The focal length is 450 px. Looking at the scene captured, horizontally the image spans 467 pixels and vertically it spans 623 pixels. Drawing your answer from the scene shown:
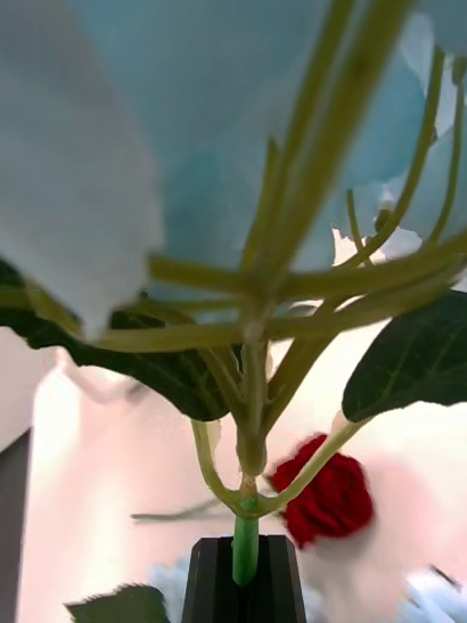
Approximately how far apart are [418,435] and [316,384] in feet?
0.469

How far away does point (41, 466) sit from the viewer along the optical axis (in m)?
0.789

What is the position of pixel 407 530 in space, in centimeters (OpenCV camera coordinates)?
(13.8, 17.3, 34.6)

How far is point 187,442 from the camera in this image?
1.919 ft

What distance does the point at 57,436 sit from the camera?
32.61 inches

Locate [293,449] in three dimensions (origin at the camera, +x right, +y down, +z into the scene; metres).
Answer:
(0.064, 0.147, 0.472)

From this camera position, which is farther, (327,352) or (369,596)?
(327,352)

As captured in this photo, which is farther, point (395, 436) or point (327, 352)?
point (327, 352)

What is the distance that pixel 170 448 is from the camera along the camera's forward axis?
1.966 feet

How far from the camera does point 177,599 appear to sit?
339 millimetres

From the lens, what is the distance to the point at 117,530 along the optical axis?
21.61 inches

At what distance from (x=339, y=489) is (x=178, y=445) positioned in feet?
0.933

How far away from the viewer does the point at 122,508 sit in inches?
22.60

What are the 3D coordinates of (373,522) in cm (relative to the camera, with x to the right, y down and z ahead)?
(11.7, 17.6, 36.6)

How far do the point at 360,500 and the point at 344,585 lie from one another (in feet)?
0.218

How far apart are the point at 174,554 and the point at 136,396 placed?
323 millimetres

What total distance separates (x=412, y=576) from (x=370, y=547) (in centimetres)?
4.2

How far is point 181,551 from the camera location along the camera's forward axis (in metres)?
0.466

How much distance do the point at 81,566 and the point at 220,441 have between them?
23.5cm

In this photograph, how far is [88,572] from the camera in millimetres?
528
